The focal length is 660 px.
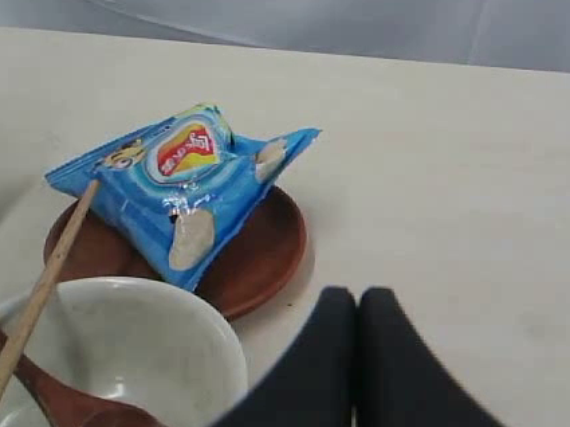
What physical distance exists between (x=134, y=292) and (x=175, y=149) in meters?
0.109

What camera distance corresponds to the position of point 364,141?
21.01 inches

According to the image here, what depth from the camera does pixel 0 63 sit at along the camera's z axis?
25.02 inches

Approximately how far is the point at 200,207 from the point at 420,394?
30.4cm

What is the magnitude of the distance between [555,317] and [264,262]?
0.569 feet

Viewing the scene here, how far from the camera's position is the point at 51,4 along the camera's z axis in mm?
968

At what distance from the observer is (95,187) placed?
1.318 feet

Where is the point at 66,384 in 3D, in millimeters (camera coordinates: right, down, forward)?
(-92, 72, 297)

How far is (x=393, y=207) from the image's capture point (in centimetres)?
46.3

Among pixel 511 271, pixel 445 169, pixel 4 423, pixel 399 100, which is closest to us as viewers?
pixel 4 423

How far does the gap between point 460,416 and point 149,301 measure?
25.7 centimetres

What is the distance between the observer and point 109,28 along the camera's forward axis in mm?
975

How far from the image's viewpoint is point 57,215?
455mm

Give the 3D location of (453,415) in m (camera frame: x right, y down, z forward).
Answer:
(0.019, 0.023, 0.076)

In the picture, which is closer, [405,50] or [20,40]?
[20,40]

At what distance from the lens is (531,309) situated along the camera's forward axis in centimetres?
38.5

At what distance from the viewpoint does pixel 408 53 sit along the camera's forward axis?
900 mm

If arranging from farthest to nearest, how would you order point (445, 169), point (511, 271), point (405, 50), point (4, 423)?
point (405, 50)
point (445, 169)
point (511, 271)
point (4, 423)

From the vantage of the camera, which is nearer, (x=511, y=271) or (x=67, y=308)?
(x=67, y=308)

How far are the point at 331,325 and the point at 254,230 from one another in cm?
32.4

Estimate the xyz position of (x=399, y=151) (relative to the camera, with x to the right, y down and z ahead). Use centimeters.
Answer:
(9.1, -5.0, 52.3)

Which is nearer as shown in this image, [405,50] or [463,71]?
[463,71]

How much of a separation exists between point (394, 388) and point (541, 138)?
1.668 ft
